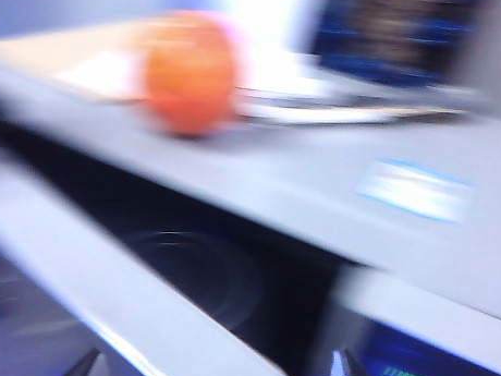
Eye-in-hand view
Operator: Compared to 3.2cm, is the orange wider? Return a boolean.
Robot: True
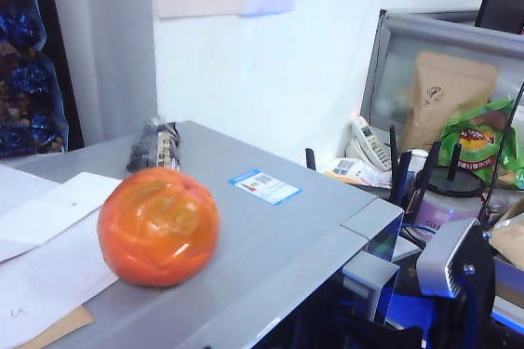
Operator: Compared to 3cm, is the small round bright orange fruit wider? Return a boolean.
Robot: True
